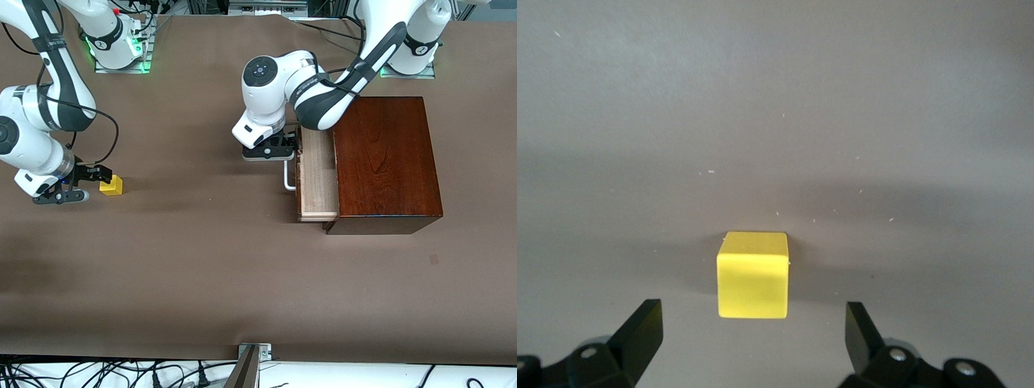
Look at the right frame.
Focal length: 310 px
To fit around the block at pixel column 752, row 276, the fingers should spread 5.0 centimeters.
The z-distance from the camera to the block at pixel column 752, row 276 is 21.7 centimeters.
